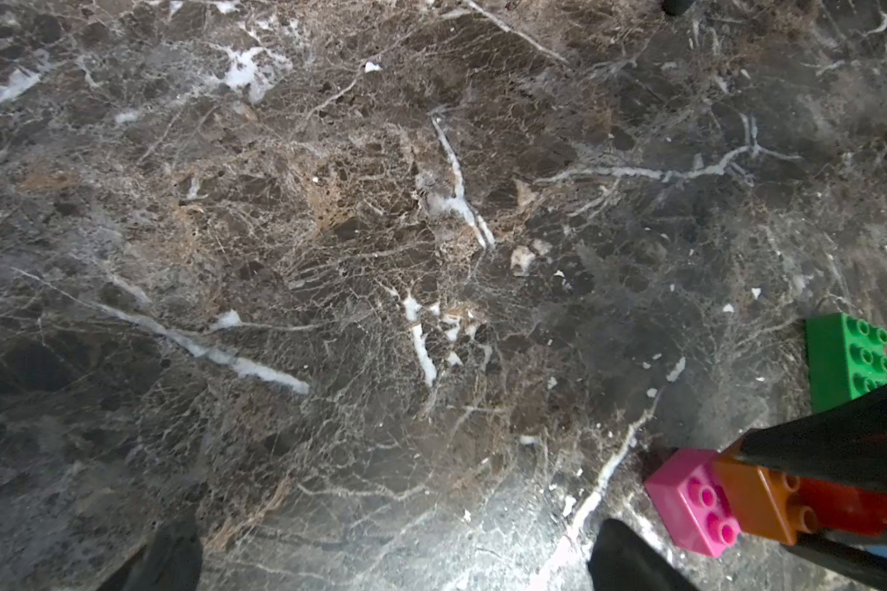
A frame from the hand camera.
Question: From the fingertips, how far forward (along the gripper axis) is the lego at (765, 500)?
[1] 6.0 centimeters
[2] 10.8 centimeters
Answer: 1

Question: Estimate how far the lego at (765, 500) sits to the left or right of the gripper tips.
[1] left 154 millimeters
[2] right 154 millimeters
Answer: 2

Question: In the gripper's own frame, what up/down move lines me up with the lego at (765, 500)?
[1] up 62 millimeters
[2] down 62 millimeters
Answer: 2

